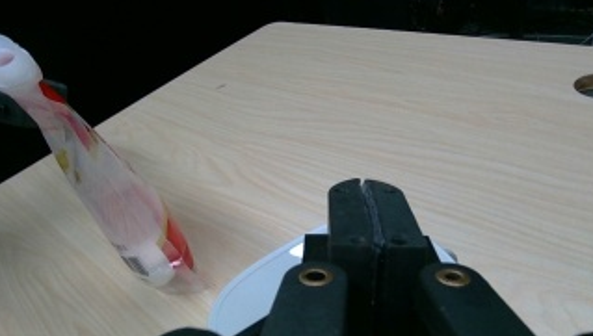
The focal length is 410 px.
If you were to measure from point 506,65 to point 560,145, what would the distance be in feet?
0.505

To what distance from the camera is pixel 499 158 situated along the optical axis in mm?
332

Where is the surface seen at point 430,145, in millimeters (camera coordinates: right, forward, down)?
(125, 368, -21)

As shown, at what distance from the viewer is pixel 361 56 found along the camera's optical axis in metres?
0.551

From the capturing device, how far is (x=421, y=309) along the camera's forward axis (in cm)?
6.8

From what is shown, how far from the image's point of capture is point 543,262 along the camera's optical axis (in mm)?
248

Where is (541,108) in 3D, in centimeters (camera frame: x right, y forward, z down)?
(23.3, 36.8, -5.7)

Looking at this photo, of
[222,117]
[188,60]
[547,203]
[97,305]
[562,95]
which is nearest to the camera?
[547,203]

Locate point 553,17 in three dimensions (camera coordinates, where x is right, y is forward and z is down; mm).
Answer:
(1153, 1753, -678)

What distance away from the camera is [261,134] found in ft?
1.505

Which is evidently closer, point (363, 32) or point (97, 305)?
point (97, 305)

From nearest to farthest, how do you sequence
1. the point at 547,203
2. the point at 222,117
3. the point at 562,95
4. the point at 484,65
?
the point at 547,203
the point at 562,95
the point at 484,65
the point at 222,117

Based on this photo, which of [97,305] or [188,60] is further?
[188,60]

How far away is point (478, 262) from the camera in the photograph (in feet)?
0.854

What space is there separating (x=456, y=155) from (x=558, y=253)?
12.4 centimetres

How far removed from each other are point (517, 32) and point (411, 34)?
147.1cm

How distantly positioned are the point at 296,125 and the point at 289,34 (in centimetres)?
28.9

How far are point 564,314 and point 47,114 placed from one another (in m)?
0.300

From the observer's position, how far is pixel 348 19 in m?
1.620

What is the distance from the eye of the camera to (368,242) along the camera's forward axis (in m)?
0.078

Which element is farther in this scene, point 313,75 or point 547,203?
point 313,75

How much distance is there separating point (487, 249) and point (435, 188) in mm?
72

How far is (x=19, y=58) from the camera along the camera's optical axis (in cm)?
18.8
